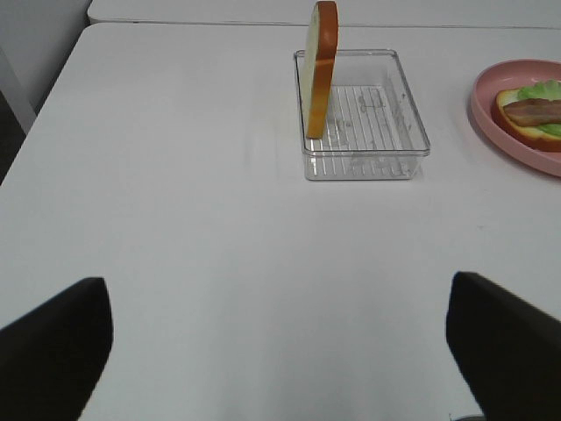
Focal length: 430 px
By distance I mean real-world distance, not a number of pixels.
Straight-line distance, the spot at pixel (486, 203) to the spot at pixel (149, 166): 0.370 m.
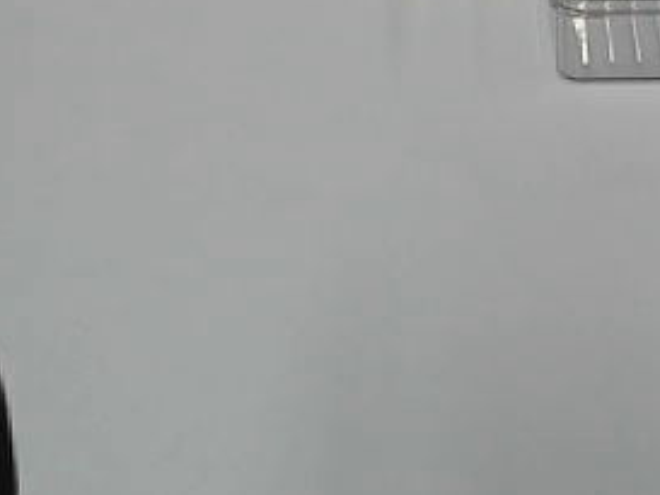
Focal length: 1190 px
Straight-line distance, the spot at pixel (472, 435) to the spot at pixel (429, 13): 0.192 m.
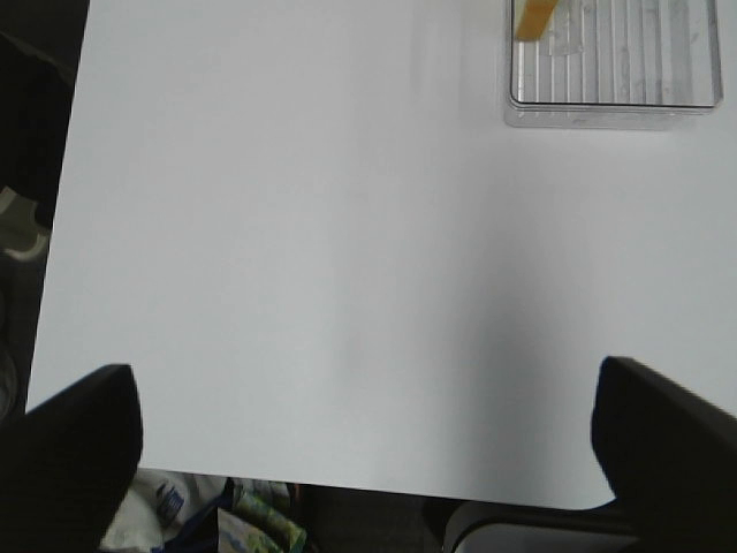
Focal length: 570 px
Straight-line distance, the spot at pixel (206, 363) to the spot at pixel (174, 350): 0.025 m.
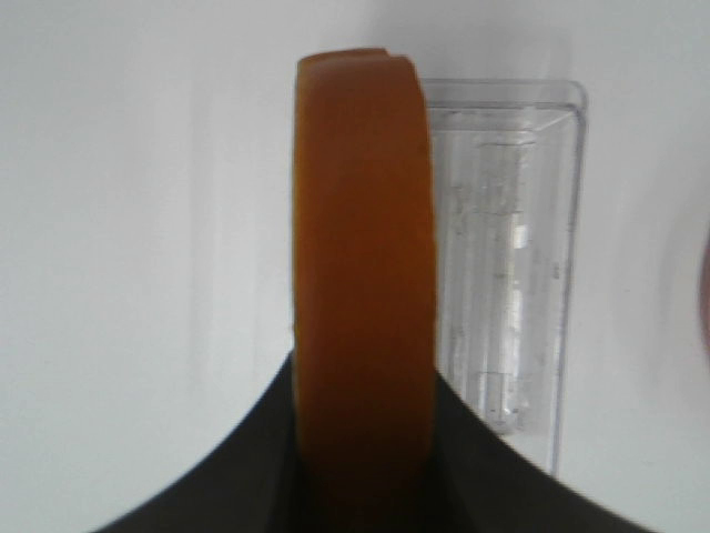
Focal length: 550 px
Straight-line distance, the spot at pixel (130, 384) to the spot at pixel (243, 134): 0.160 m.
